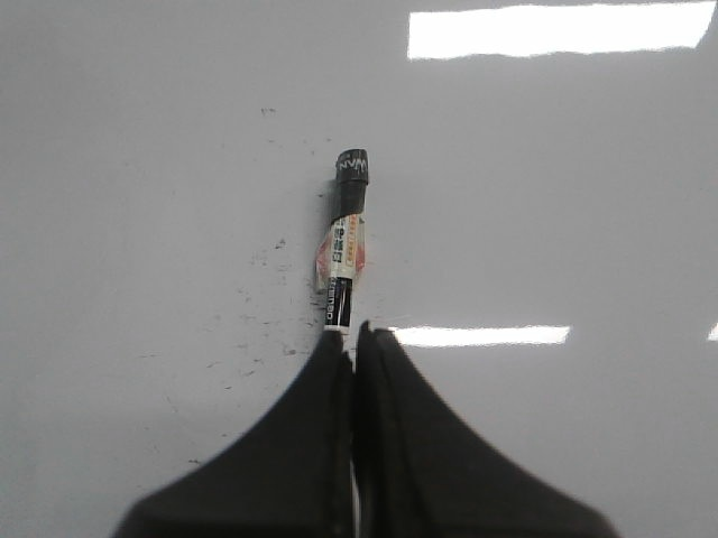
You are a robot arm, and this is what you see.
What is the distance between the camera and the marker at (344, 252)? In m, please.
0.318
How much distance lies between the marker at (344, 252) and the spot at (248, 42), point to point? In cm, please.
17.0
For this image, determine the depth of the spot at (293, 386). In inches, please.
3.8
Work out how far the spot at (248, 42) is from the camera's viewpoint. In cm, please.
37.9
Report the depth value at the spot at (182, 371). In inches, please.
12.9
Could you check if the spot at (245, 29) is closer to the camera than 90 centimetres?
Yep.
